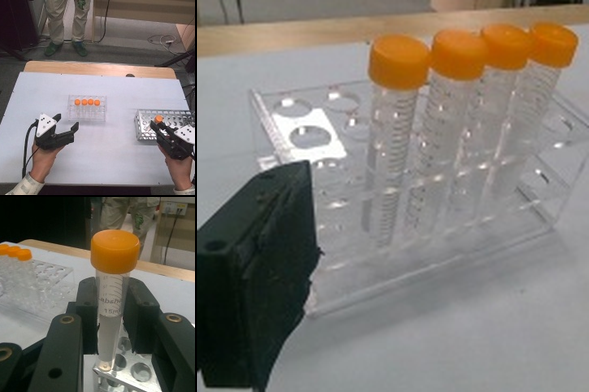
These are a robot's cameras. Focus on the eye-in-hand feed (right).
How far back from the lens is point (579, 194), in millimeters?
300 millimeters
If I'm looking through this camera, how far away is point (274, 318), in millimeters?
77 millimeters
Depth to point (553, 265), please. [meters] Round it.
0.25 meters
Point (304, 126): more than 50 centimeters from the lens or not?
nope
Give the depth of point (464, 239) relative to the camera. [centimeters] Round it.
26 centimeters
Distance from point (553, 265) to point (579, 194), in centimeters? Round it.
7 centimeters
